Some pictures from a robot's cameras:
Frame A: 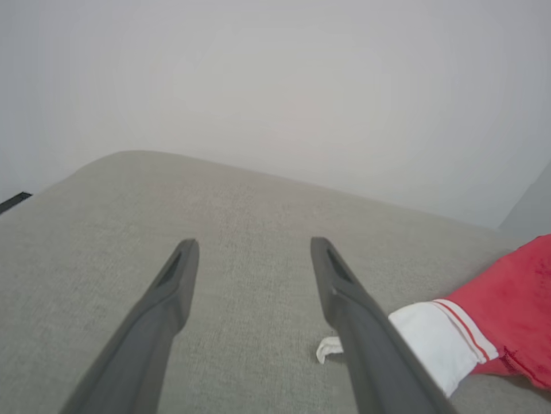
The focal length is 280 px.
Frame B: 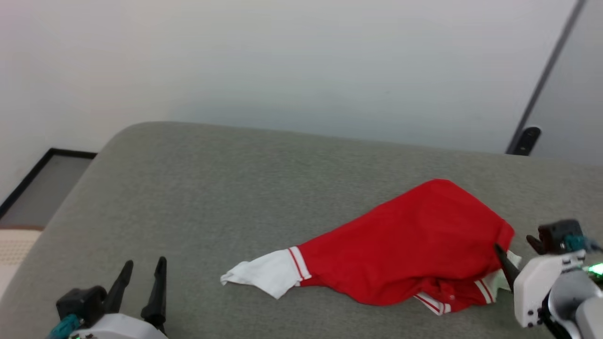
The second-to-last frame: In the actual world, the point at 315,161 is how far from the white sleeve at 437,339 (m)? Taking depth into account, the point at 315,161 and the white sleeve at 437,339 are 0.520 m apart.
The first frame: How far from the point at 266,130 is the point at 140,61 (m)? Between the point at 140,61 and the point at 266,130, the distance is 0.315 m.
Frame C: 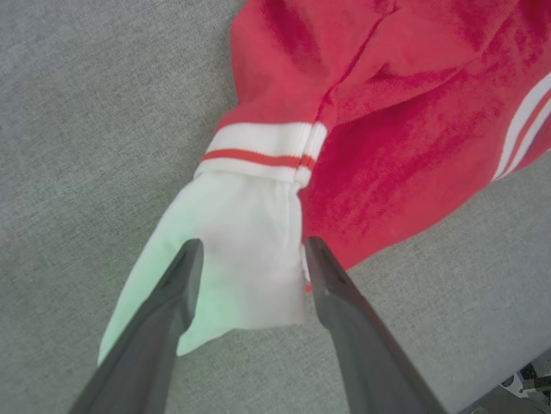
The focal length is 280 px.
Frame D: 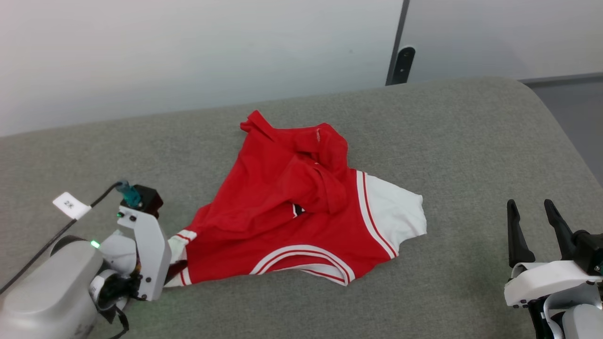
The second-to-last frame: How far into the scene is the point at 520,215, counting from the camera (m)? The camera is separated from the point at 520,215 by 0.178 m.
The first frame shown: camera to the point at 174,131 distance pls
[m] The point at 174,131 sits 0.671 m from the camera.
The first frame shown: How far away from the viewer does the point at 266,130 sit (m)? The photo places the point at 266,130 at a depth of 0.657 m.
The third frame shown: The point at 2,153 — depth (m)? The point at 2,153 has a depth from the camera of 0.140 m.
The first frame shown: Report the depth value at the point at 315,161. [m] Looking through the camera, the point at 315,161 is about 0.695 m away.
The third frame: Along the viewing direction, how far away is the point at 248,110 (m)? The estimated depth of the point at 248,110 from the camera is 0.125 m.
